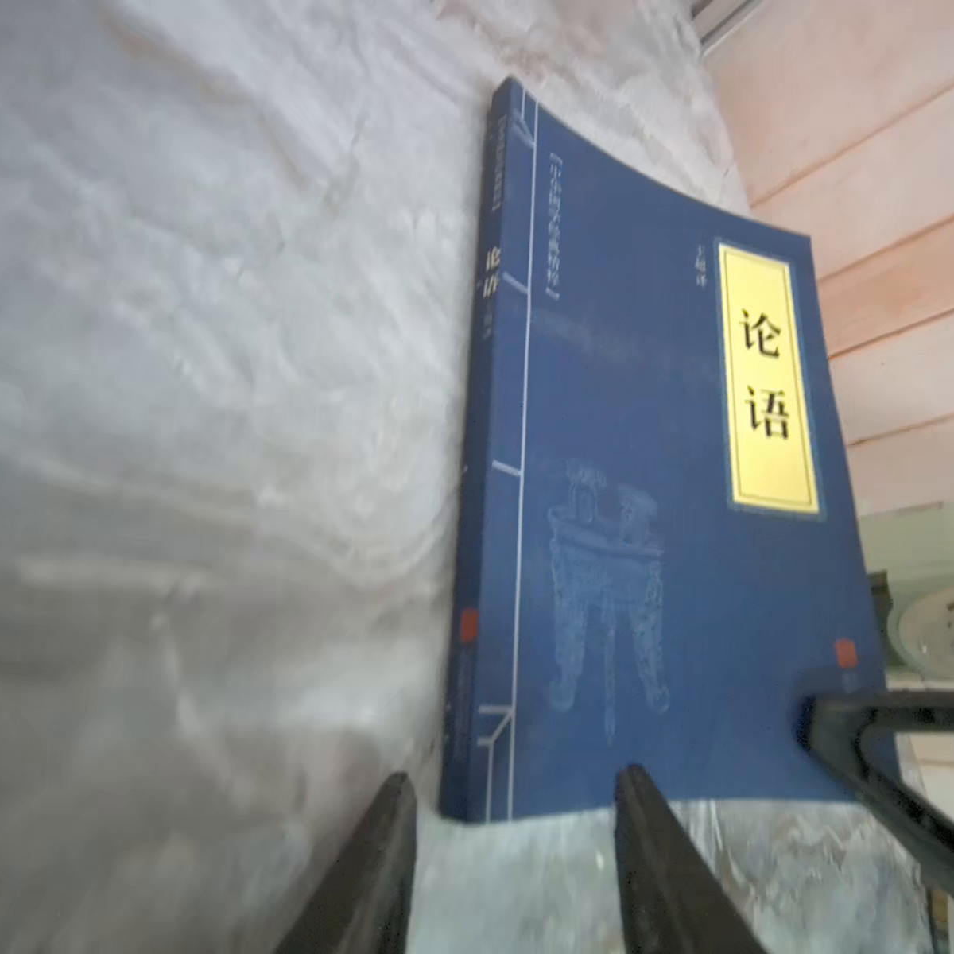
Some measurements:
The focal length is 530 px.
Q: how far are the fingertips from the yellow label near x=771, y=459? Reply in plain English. Straight-line range from the fingertips to the yellow label: 0.133 m.
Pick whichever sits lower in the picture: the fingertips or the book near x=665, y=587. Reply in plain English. In the picture, the fingertips appear lower than the book near x=665, y=587.
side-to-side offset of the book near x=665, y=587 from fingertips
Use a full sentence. The left-right offset of the book with respect to the end effector is 0.040 m right.
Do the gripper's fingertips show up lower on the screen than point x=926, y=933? No.
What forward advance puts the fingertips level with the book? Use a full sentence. The approach-axis offset between the TCP and the book is 0.053 m.
